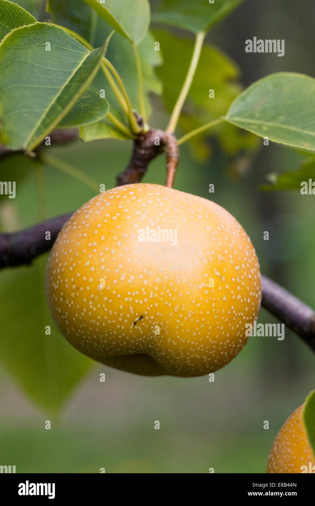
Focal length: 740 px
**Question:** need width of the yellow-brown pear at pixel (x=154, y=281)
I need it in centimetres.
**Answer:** 7.8 centimetres.

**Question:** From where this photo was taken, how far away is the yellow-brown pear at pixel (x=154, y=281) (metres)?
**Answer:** 0.259 metres.

